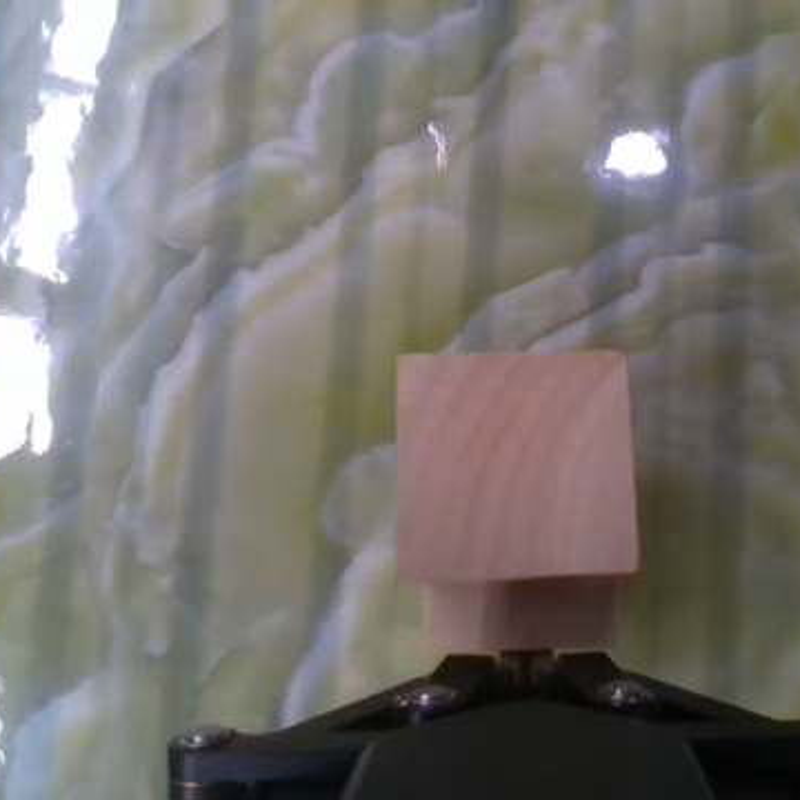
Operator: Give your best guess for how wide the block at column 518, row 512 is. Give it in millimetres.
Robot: Best guess: 38 millimetres.
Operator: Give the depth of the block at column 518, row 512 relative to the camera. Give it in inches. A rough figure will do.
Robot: Around 6 inches.
